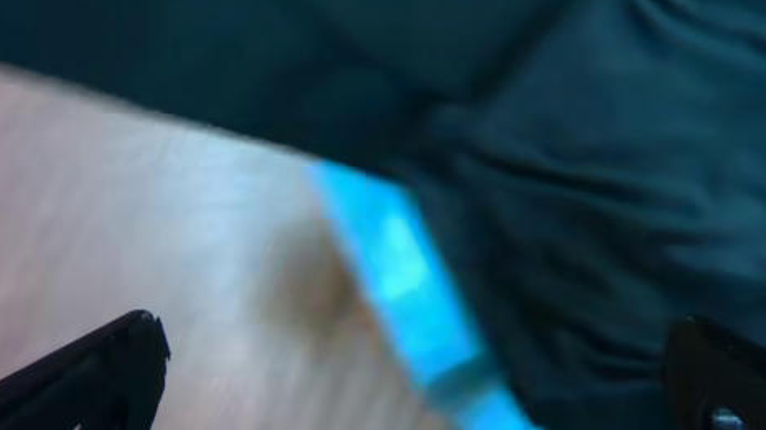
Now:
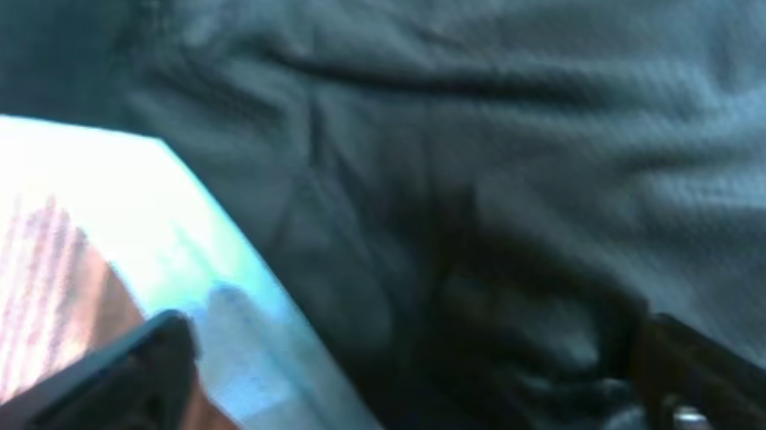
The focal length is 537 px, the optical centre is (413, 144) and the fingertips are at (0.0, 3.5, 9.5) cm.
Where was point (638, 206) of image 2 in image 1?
[660, 262]
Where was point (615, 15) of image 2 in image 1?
[653, 154]
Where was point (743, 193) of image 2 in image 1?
[723, 263]
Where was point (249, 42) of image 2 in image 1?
[467, 145]
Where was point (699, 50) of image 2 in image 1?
[701, 178]
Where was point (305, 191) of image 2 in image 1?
[474, 226]
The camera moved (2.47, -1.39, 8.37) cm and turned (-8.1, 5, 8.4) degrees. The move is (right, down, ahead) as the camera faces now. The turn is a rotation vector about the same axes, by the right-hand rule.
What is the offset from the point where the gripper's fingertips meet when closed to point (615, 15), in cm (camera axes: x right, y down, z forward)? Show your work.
In image 1: (653, 154)
Lens distortion: too large to triangulate
Depth by eye ~ 10.3 cm
Right of the camera = (x - centre x) * depth / focal length = (615 - 413) * 10.3 / 537 = 3.9 cm
Down from the camera = (y - centre y) * depth / focal length = (15 - 144) * 10.3 / 537 = -2.5 cm
From the fingertips = (right, down, depth) - fingertips = (3.9, -2.5, 10.3) - (0.0, 3.5, 9.5) = (3.9, -6.0, 0.8) cm
Between the fingers? no
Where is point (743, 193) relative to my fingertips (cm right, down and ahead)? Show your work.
In image 1: (723, 263)
Lens distortion: small
Corrected for the turn = (723, 263) rotated by (8.1, -5, -8.4) degrees = (667, 142)
Disparity in x = 667 - 743 = -76 px
Pixels from centre = 667 - 413 = 254 px
Depth = (focal length * move right - pixels from centre * move ahead) / disparity = (537 * 2.47 - 254 * 8.37) / (-76) = (1326.39 - 2125.98) / (-76) = -799.59 / (-76) = 10.5 cm
Right of the camera = (x - centre x) * depth / focal length = (743 - 413) * 10.5 / 537 = 6.5 cm
Down from the camera = (y - centre y) * depth / focal length = (193 - 144) * 10.5 / 537 = 1.0 cm
From the fingertips = (right, down, depth) - fingertips = (6.5, 1.0, 10.5) - (0.0, 3.5, 9.5) = (6.5, -2.5, 1.0) cm
Between the fingers? no
